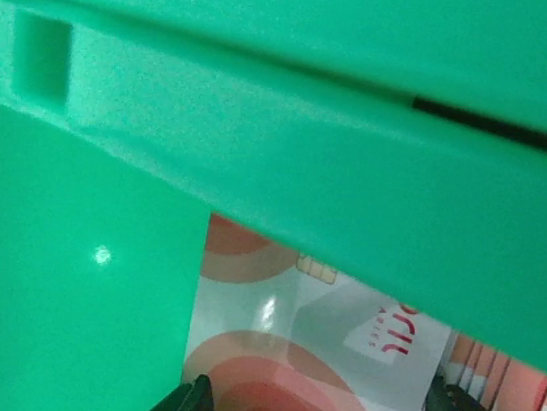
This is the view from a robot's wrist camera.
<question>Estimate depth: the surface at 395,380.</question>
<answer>9.2 cm</answer>
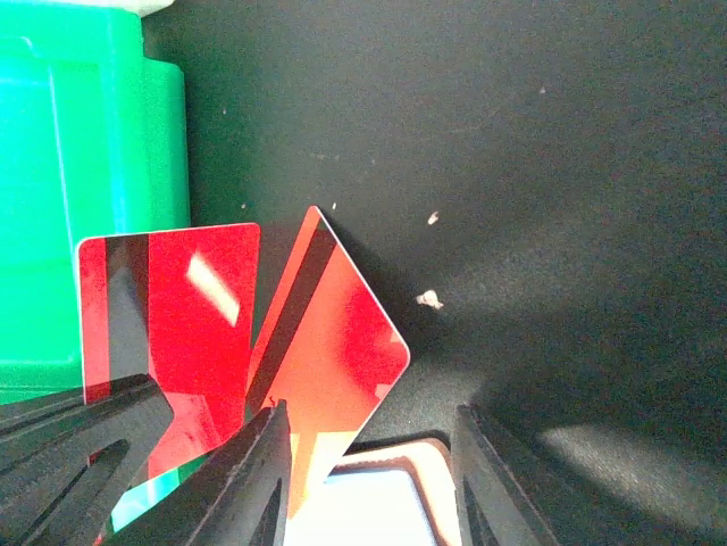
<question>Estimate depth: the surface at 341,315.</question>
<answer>12.1 cm</answer>
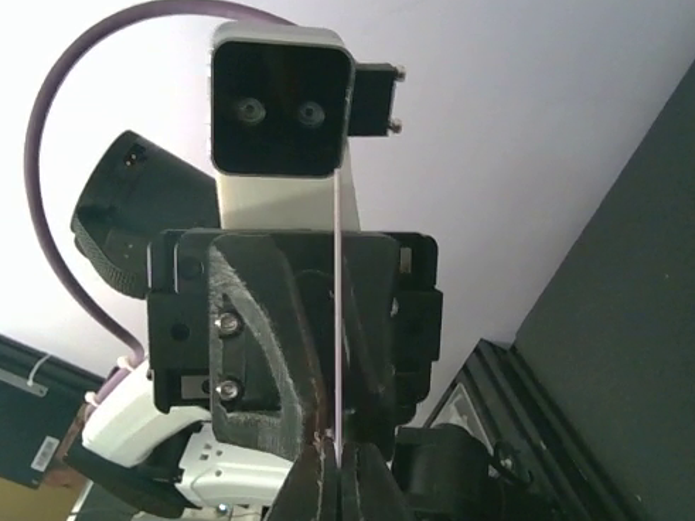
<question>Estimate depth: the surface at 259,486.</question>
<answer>46.2 cm</answer>
